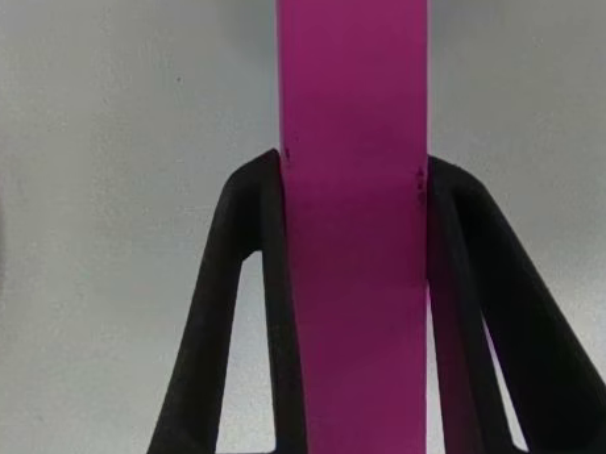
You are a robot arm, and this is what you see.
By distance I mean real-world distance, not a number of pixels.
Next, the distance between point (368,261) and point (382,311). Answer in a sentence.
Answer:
The distance is about 0.8 cm.
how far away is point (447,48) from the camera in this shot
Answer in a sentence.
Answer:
That's 13.6 cm.
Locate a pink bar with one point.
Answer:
(349,16)
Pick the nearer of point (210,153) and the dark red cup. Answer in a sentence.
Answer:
I don't see any dark red cup in this image.
